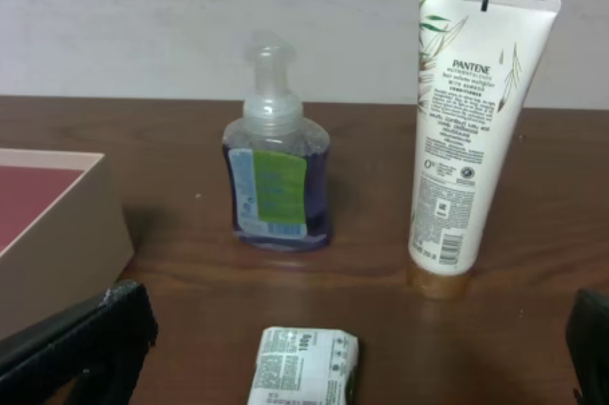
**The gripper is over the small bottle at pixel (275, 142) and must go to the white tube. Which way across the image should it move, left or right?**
right

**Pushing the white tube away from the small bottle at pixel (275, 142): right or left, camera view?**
right

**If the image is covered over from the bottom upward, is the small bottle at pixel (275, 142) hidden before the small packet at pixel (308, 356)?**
no

